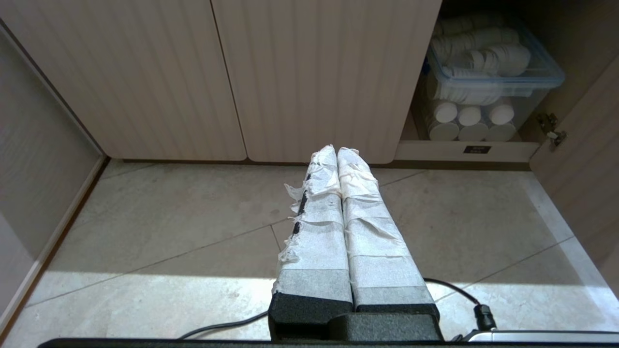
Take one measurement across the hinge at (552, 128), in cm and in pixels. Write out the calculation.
True span ≈ 8.9 cm
Endpoints: (546, 114), (559, 144)
Span in pixels = √((559 - 546)² + (144 - 114)²) = 33 px
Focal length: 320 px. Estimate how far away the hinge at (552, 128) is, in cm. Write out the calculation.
Depth = focal length · true span / span in pixels = 320 · 8.9 / 33 = 86.3 cm
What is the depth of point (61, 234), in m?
0.80
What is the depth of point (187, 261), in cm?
77.4
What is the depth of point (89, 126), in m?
0.82
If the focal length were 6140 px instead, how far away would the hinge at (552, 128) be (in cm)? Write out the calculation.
Depth = focal length · true span / span in pixels = 6140 · 8.9 / 33 = 1655.9 cm
